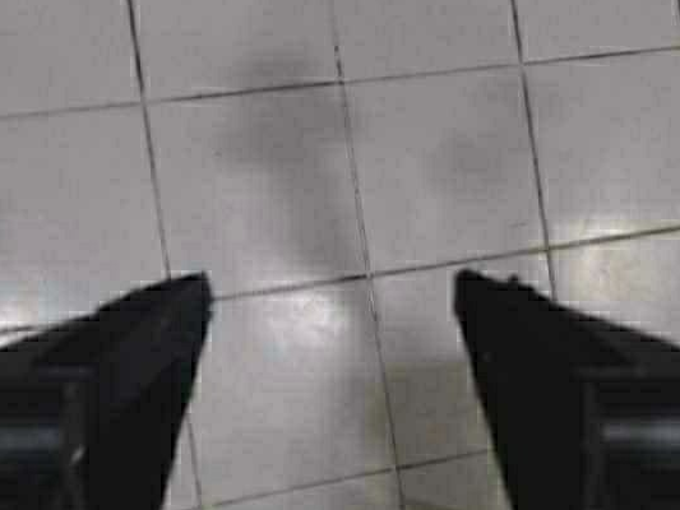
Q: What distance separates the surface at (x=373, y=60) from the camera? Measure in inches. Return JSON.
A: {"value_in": 47.9}
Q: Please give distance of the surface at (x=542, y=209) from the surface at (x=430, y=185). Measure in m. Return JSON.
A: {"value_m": 0.176}
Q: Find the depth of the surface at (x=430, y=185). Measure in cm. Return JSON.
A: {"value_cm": 122.8}
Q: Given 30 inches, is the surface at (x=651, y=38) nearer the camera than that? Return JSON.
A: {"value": false}
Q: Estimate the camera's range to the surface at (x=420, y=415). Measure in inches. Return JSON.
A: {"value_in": 48.0}
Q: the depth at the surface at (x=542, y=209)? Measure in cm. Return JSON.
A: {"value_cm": 125.7}
